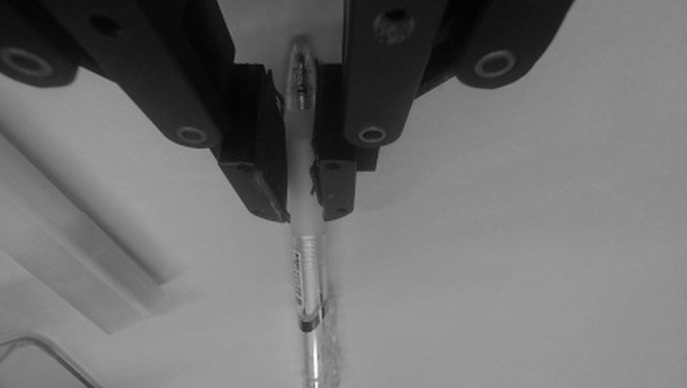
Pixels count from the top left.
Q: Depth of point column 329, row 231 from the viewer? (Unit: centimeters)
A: 11.0 cm.
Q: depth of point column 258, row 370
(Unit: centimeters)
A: 15.7 cm.
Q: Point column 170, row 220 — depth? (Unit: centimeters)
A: 12.0 cm.
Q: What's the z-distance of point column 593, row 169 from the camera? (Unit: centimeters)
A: 11.2 cm.
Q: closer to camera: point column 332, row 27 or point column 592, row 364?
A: Point column 332, row 27.
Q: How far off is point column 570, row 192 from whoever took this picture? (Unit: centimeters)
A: 11.6 cm.
